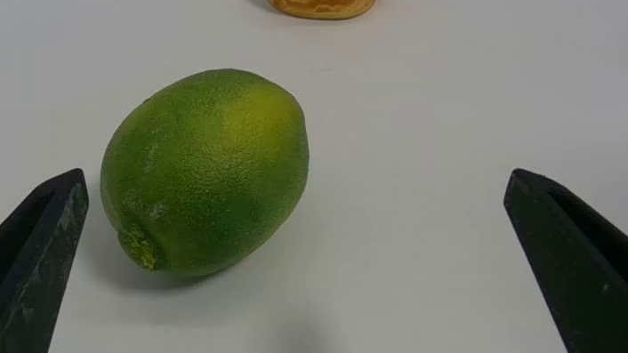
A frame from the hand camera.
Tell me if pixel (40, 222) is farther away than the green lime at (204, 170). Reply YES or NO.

NO

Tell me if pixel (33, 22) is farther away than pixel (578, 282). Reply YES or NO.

YES

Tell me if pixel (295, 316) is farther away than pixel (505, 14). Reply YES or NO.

NO

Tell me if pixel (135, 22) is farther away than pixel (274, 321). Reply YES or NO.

YES

